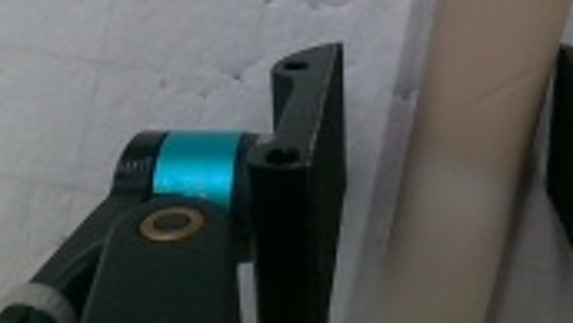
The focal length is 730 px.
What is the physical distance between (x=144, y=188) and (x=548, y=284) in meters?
0.063

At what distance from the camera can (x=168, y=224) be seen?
72mm

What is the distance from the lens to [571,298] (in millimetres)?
108

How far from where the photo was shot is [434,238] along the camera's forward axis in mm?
87

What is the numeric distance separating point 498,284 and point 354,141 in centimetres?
3.1

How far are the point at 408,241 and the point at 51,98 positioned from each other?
0.203 feet

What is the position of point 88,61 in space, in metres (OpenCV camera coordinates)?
(-0.031, -0.016, 0.117)

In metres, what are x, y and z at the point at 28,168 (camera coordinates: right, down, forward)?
(-0.039, 0.001, 0.118)

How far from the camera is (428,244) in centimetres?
8.8

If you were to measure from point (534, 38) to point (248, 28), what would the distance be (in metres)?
0.047

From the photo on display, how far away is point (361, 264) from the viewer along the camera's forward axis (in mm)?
112

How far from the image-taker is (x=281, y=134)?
0.076m

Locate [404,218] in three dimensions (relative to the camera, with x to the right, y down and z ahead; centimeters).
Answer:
(1.5, 0.7, 8.9)

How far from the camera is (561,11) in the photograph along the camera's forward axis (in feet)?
0.279

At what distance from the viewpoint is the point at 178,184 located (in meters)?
0.079

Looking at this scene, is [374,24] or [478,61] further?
[374,24]

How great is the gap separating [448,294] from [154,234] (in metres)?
0.037

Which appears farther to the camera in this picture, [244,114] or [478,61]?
[244,114]

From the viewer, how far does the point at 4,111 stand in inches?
4.67

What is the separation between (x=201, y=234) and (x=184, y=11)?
55 mm
